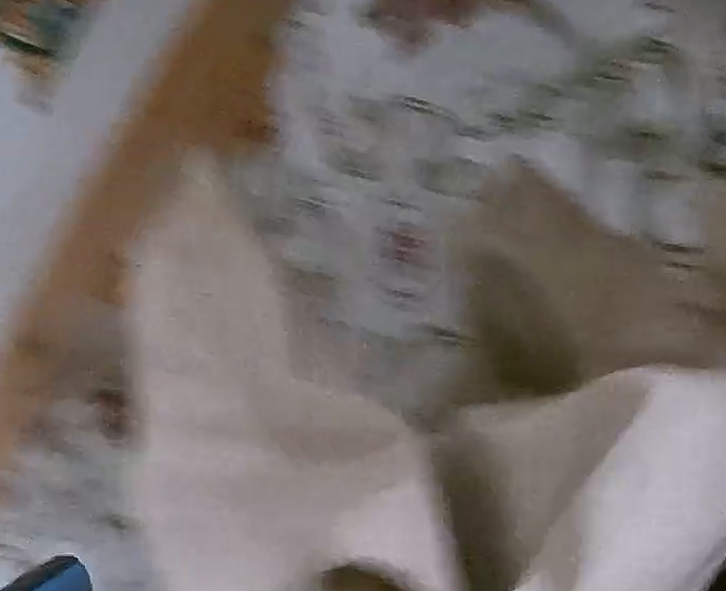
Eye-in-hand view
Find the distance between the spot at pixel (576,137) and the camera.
~36.4 cm

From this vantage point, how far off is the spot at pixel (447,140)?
~45.2 cm

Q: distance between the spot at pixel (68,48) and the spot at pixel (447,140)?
~46.8 cm

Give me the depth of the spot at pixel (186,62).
~69.8 cm

